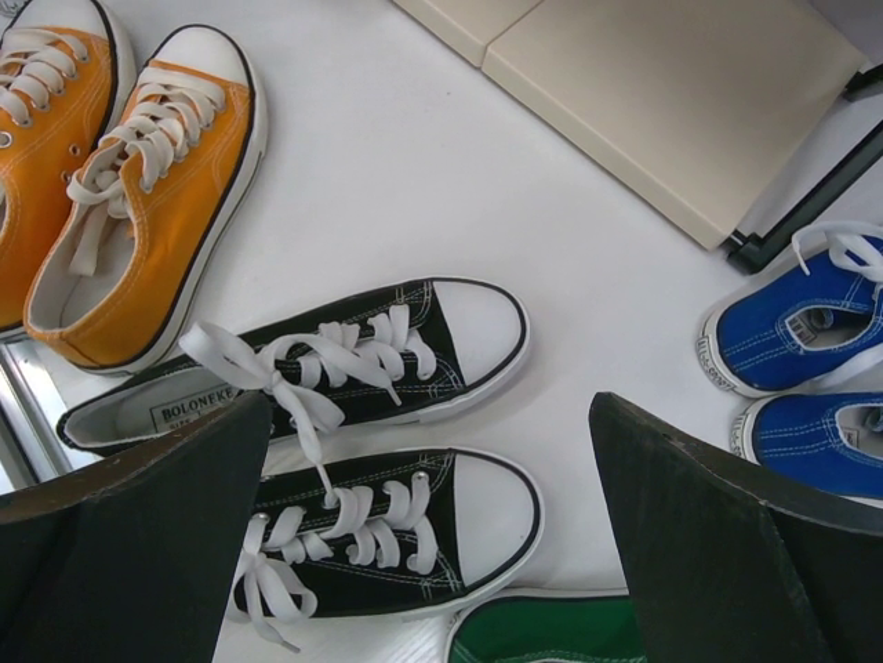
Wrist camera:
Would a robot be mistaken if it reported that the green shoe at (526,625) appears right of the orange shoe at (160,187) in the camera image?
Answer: No
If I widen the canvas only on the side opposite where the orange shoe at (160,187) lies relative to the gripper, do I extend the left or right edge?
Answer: Right
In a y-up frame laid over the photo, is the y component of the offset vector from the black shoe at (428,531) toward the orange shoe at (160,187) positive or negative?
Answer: Positive
